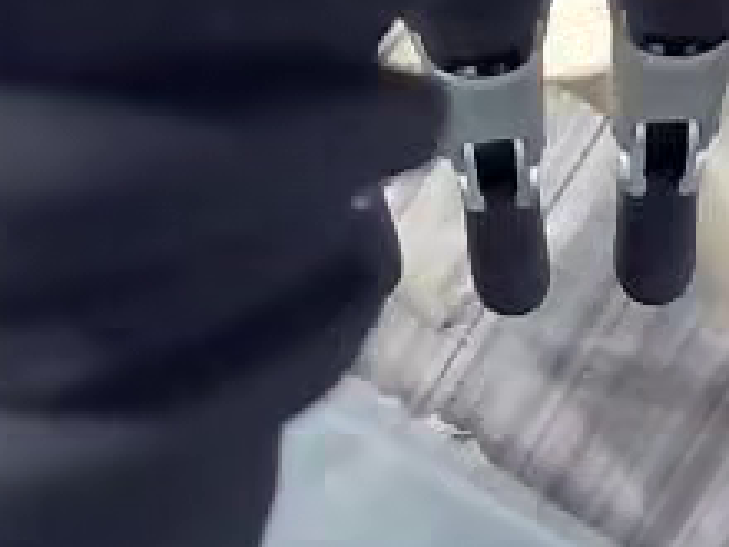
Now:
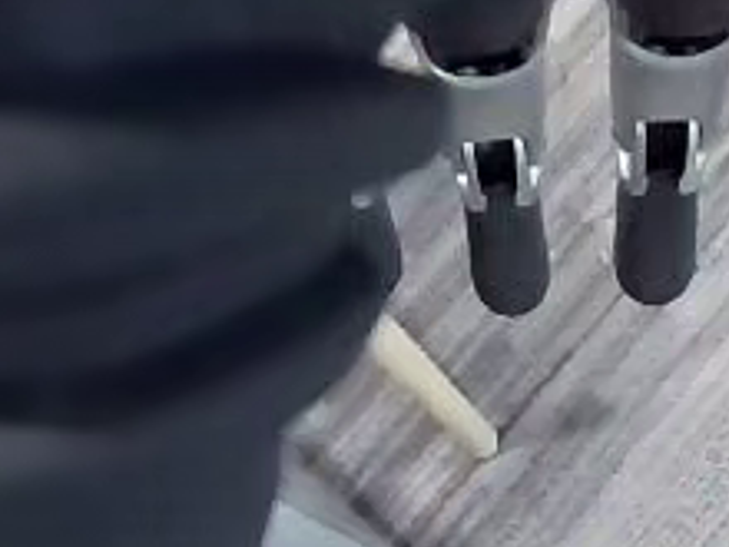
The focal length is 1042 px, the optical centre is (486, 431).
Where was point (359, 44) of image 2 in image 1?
on the gripper
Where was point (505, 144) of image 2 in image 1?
on the gripper
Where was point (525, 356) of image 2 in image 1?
out of view
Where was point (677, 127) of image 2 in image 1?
on the gripper
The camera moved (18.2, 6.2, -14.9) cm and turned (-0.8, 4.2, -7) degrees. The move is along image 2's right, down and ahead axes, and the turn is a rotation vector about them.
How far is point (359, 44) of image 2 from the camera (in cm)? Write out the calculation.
Match in image 1: it moves with the camera, so can't triangulate
Depth by eye ≈ 6.4 cm
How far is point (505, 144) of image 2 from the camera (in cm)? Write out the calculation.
Match in image 1: it moves with the camera, so can't triangulate
Depth by eye ≈ 16.0 cm
